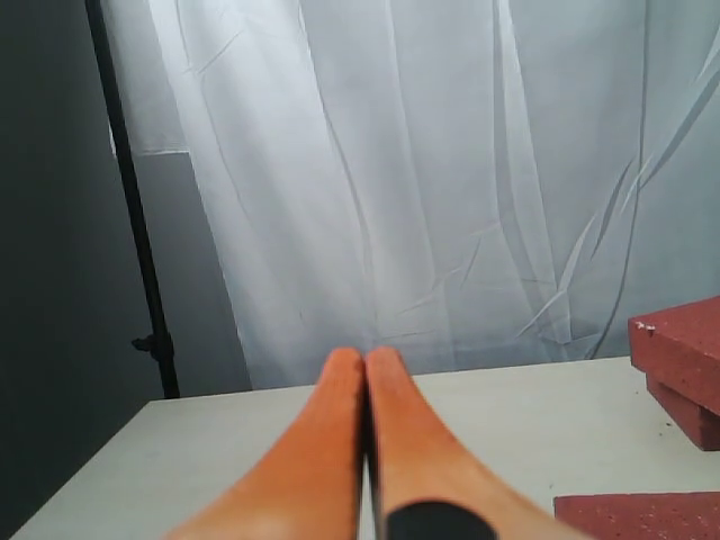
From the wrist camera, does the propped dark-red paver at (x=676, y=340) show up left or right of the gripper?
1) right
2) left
1)
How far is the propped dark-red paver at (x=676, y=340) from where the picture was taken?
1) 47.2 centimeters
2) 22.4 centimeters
1)
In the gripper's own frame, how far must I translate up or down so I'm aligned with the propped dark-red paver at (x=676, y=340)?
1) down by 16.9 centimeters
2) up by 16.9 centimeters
1)
